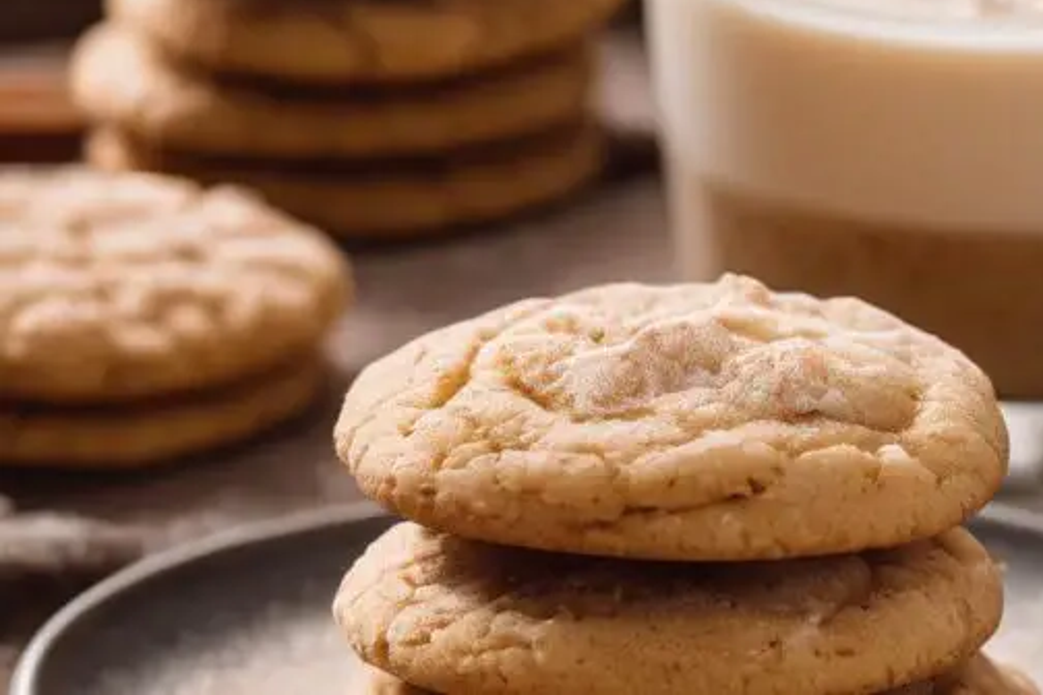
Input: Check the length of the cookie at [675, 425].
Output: About 0.064 metres
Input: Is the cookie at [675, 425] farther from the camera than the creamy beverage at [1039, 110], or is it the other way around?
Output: The creamy beverage
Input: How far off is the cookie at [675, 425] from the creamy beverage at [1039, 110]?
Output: About 0.108 metres
